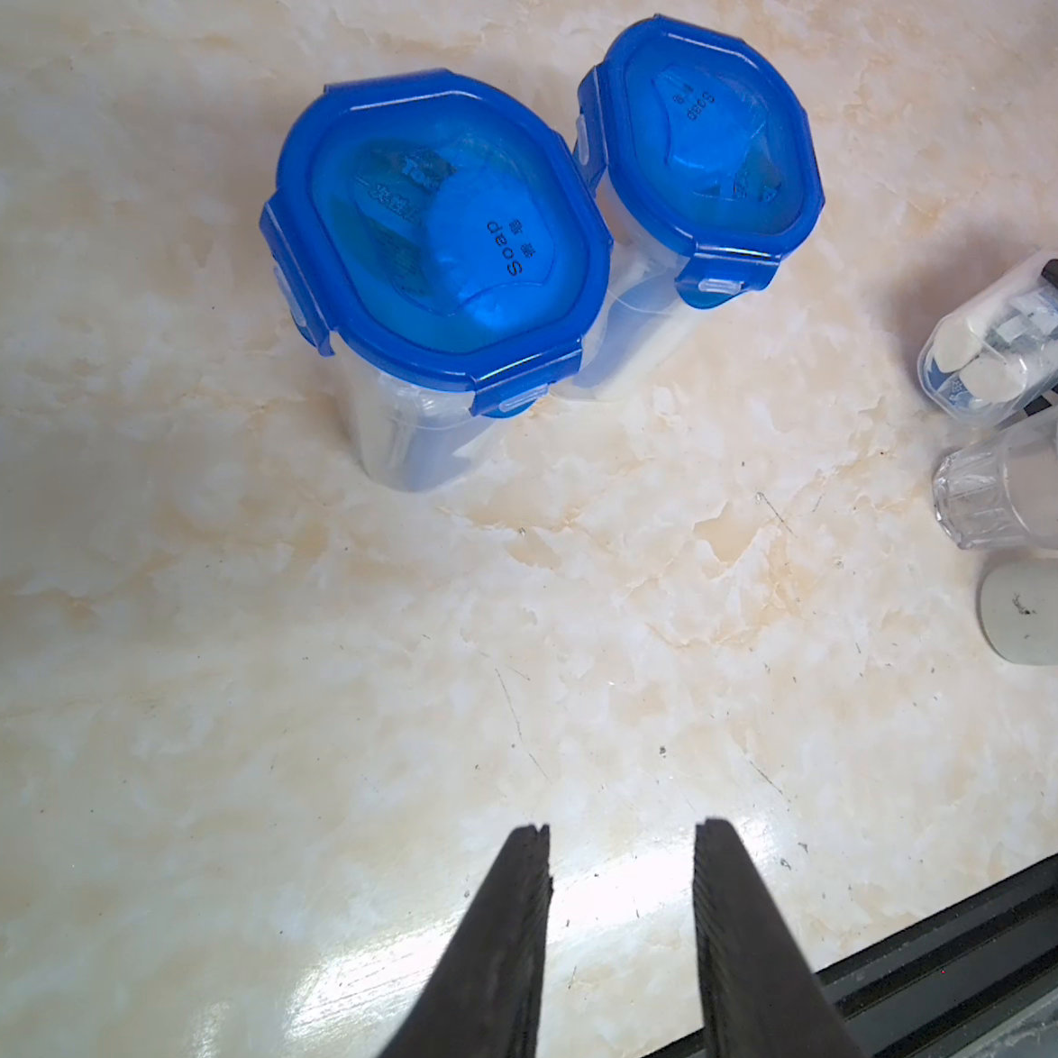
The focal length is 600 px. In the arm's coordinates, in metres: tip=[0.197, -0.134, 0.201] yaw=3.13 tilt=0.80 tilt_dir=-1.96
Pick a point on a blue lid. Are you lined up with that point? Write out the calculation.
Blue lid: at (431, 223)
Spot straight below the gripper: (463, 749)
Error right in the image ≈ -0.035 m
Error up in the image ≈ 0.133 m
Image right, in the arm's axes = (cos(yaw), sin(yaw)) = (cos(3.13), sin(3.13)) = (-1.000, 0.012)
Image up, in the arm's axes = (-sin(yaw), cos(yaw)) = (-0.012, -1.000)
Move = error right × image right + error up × image up = -0.035 × (-1.000, 0.012) + 0.133 × (-0.012, -1.000) = (0.033, -0.133) m
Goal = tip + move = (0.197, -0.134) + (0.033, -0.133) = (0.230, -0.267) m
Distance to move = √(0.033² + (-0.133)²) = 0.137 m
Lined up (within 0.02 m)? 0.137 ≥ 0.02, so no
